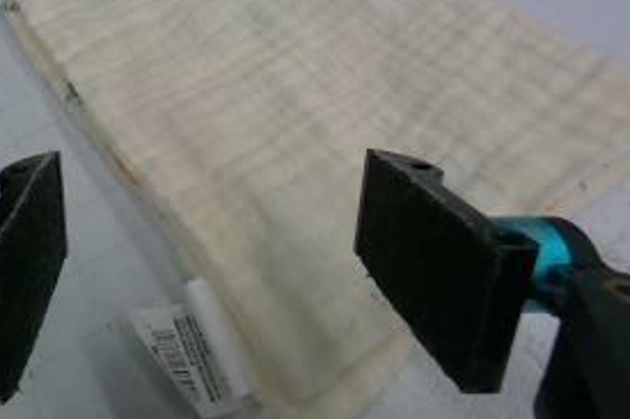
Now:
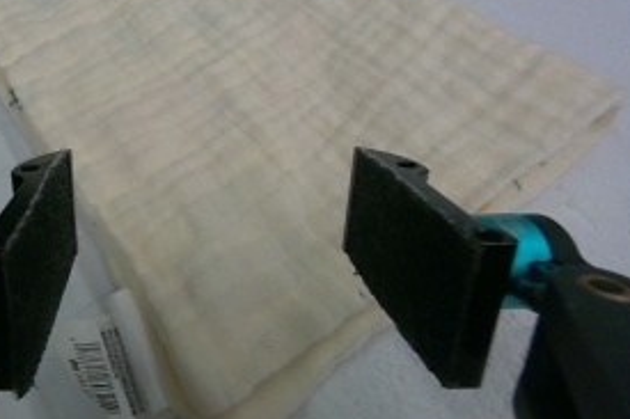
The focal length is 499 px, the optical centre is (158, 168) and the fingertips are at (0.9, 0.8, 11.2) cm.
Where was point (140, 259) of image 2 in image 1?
[216, 249]
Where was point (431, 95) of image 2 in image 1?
[494, 96]
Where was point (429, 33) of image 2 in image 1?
[488, 36]
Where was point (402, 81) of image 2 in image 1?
[462, 82]
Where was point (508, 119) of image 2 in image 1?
[574, 120]
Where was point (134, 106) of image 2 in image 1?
[195, 102]
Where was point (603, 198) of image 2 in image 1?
out of view
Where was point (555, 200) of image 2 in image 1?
[617, 201]
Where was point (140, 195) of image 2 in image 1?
[210, 187]
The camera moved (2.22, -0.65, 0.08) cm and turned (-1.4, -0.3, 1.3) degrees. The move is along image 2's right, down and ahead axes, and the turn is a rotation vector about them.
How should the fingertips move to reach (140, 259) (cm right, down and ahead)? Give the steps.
Same point in image 1: (216, 249)
Lens distortion: small
Without the rotation = (216, 249) rotated by (1.4, 0.3, -1.3) degrees = (220, 235)
Shift in x = 220 - 140 = 80 px
Pixels from centre = 220 - 158 = 62 px
Depth = (focal length * move right - pixels from centre * move ahead) / shift = (499 * 2.22 - 62 * 0.08) / 80 = (1107.78 - 4.96) / 80 = 1102.82 / 80 = 13.8 cm
Right of the camera = (x - centre x) * depth / focal length = (140 - 158) * 13.8 / 499 = -0.5 cm
Down from the camera = (y - centre y) * depth / focal length = (259 - 168) * 13.8 / 499 = 2.5 cm
Offset = (right, down, depth) - fingertips = (-0.5, 2.5, 13.8) - (0.9, 0.8, 11.2) = (-1.4, 1.7, 2.6) cm
If I closed now, would that point be between the fingertips? no
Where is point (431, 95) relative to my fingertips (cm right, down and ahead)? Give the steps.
Same point in image 1: (494, 96)
Lens distortion: small
Without the rotation = (494, 96) rotated by (1.4, 0.3, -1.3) degrees = (497, 76)
Shift in x = 497 - 431 = 66 px
Pixels from centre = 497 - 158 = 339 px
Depth = (focal length * move right - pixels from centre * move ahead) / shift = (499 * 2.22 - 339 * 0.08) / 66 = (1107.78 - 27.12) / 66 = 1080.66 / 66 = 16.4 cm
Right of the camera = (x - centre x) * depth / focal length = (431 - 158) * 16.4 / 499 = 9.0 cm
Down from the camera = (y - centre y) * depth / focal length = (95 - 168) * 16.4 / 499 = -2.4 cm
Offset = (right, down, depth) - fingertips = (9.0, -2.4, 16.4) - (0.9, 0.8, 11.2) = (8.1, -3.2, 5.2) cm
If I closed now, would that point be between the fingertips? no
